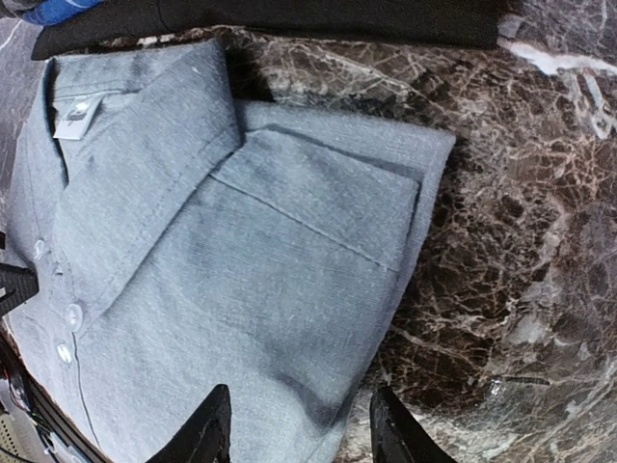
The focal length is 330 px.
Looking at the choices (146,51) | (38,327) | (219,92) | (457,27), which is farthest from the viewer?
(38,327)

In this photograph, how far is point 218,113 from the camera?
0.09m

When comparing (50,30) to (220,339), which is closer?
(220,339)

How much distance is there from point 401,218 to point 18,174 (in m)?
0.23

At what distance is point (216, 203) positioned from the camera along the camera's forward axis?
96 mm

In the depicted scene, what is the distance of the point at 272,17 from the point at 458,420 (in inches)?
5.98

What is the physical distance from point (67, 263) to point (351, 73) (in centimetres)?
13.9

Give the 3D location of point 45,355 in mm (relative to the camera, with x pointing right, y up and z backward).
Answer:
(-179, -87, -173)

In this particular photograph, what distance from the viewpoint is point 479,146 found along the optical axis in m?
0.09

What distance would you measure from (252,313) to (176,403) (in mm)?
59

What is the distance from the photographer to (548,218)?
0.08 metres

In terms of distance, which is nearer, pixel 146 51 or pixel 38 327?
pixel 146 51

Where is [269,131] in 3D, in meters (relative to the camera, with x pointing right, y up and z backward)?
(-0.009, 0.029, -0.093)

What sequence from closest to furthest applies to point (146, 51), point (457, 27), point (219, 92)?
point (457, 27), point (219, 92), point (146, 51)

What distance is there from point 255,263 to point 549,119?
99 millimetres

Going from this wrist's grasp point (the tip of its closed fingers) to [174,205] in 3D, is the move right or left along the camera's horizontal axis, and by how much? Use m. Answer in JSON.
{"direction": "left", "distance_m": 0.039}

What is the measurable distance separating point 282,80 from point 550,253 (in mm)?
105

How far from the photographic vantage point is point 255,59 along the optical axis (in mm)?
111

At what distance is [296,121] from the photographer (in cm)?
9.3

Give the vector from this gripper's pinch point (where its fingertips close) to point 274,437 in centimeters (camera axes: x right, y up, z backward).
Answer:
(-1.0, -2.4, -1.3)

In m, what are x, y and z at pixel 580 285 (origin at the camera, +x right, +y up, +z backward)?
(0.087, -0.016, -0.075)

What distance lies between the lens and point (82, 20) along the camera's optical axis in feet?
0.39

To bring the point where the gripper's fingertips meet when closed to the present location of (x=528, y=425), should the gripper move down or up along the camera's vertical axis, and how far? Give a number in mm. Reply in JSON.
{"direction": "down", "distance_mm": 17}

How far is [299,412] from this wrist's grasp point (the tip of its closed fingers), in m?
0.01

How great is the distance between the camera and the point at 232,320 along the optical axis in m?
0.10

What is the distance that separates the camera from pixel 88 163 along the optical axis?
103mm
